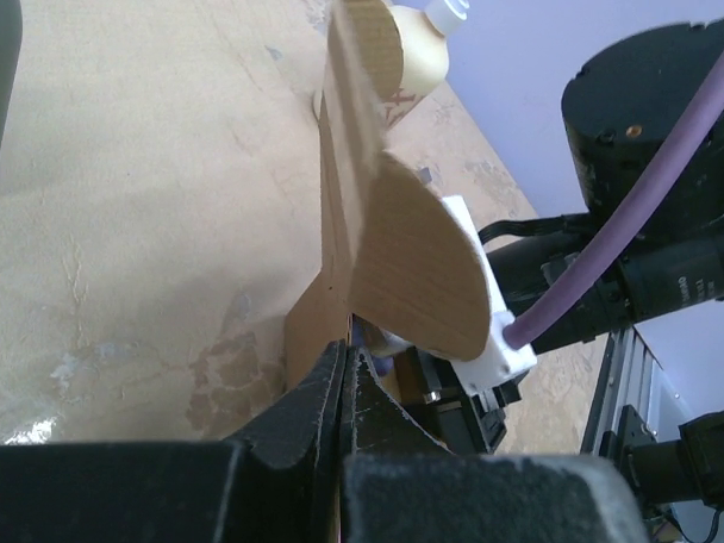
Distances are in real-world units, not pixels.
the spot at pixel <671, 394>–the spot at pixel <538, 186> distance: 403 mm
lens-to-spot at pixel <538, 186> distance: 743 mm
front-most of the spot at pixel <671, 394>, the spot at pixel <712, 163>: the spot at pixel <712, 163>
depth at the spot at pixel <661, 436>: 641 mm
